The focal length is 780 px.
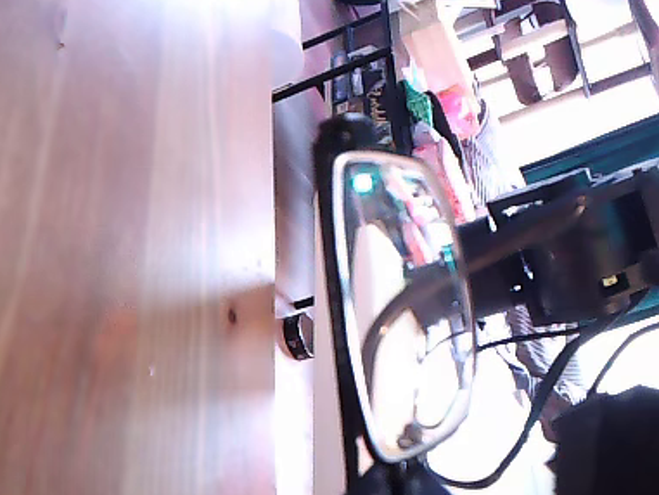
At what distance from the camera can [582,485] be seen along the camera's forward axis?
0.19 meters

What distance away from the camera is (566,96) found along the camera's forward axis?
3643 millimetres

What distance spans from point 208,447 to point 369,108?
2.12m

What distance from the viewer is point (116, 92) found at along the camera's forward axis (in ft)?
0.92

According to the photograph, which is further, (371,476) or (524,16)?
(524,16)

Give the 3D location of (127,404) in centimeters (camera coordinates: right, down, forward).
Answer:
(-5.9, 4.6, 23.0)

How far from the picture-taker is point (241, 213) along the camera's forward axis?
13.37 inches

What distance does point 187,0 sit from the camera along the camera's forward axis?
1.182 feet

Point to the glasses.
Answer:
[402,308]

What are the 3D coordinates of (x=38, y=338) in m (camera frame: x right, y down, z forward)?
(-0.075, 0.024, 0.207)

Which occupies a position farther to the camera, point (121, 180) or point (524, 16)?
point (524, 16)

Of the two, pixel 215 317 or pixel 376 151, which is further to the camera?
pixel 215 317

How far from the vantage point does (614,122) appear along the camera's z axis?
3652 mm

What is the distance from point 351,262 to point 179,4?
0.844ft

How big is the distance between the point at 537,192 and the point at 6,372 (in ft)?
1.04

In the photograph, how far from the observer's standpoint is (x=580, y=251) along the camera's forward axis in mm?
421

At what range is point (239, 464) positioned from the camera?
0.901ft

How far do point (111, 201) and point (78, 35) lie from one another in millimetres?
58
